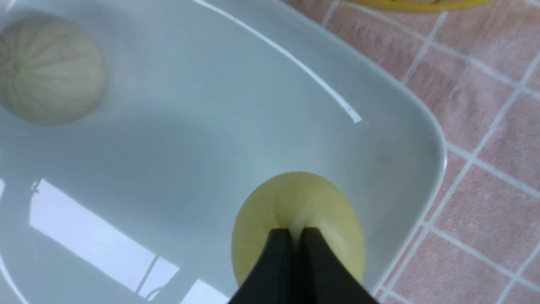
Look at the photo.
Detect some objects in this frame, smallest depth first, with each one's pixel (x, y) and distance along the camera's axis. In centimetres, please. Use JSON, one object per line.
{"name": "beige round object", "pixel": [295, 202], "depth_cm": 12.6}
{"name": "beige round object", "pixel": [52, 71], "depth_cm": 17.0}
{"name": "white plastic tray", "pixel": [139, 199], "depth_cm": 20.9}

